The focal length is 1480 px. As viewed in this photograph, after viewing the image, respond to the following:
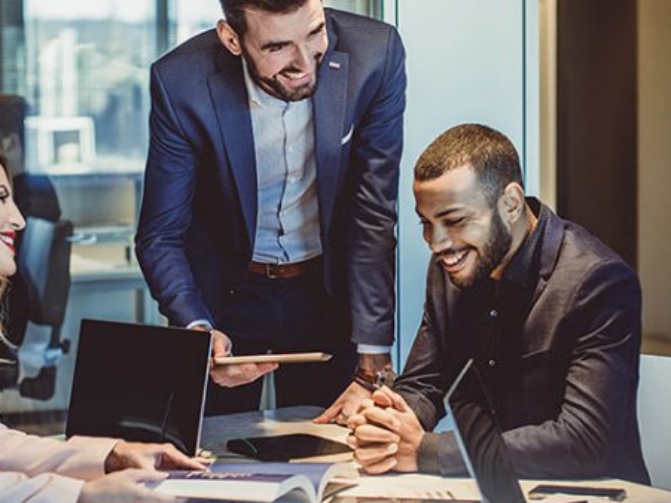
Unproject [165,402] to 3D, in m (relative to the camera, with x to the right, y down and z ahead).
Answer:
(-0.31, 0.28, 2.73)

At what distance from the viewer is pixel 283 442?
113 inches

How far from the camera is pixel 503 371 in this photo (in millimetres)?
2935

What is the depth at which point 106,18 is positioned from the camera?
16.5 ft

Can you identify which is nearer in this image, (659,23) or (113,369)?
(113,369)

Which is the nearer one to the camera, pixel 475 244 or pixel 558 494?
pixel 558 494

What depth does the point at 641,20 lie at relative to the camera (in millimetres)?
9665

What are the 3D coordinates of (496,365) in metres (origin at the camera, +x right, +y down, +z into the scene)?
(0.32, 0.23, 2.95)

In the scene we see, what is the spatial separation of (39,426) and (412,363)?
7.98ft

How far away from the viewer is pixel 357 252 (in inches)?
140

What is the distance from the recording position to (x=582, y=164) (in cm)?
1052

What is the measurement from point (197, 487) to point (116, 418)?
0.44m

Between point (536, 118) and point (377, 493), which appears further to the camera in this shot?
point (536, 118)

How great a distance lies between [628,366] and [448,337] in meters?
0.48

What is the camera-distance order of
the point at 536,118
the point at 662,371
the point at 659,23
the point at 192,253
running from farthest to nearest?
the point at 659,23 > the point at 536,118 > the point at 192,253 > the point at 662,371

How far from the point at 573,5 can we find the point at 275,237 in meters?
7.07

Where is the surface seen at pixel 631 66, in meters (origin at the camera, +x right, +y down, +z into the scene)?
(1.98, -1.24, 9.83)

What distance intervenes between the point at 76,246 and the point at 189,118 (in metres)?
1.74

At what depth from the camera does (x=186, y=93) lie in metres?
3.51

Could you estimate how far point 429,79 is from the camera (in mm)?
4535

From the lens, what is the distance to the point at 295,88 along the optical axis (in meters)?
3.40

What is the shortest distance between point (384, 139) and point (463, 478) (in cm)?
123

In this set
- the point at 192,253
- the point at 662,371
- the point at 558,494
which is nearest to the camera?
the point at 558,494
